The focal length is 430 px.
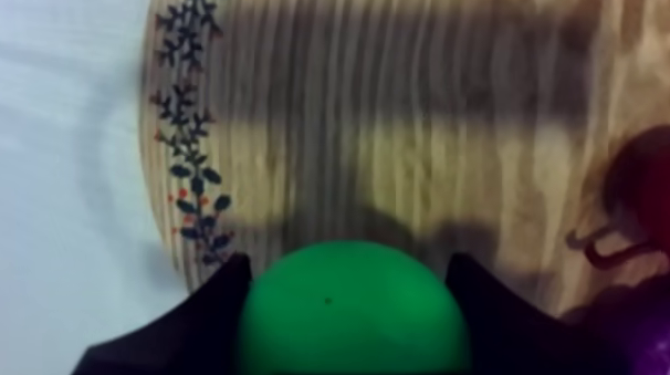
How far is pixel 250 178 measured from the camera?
0.16 metres

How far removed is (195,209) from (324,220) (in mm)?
52

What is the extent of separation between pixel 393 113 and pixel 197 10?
0.263 ft

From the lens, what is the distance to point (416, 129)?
0.15 meters

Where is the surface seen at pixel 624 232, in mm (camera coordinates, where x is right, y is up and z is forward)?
(120, -19, 147)

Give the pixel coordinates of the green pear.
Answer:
(353, 316)

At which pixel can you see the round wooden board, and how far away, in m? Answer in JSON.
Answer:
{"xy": [414, 145], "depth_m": 0.152}

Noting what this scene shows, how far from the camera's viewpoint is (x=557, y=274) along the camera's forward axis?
0.16 meters

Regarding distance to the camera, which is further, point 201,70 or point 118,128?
point 118,128

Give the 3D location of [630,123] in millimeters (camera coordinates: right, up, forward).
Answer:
(112, 25, 132)

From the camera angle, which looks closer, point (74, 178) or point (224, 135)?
point (224, 135)

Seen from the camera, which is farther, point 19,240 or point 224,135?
point 19,240

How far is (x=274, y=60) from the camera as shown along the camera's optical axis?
146mm

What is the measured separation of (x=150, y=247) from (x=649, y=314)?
218 mm

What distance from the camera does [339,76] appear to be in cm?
14.6

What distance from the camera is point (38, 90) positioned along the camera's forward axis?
172 mm

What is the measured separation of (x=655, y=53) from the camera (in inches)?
4.82

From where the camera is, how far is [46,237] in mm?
203

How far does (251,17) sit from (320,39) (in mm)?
26
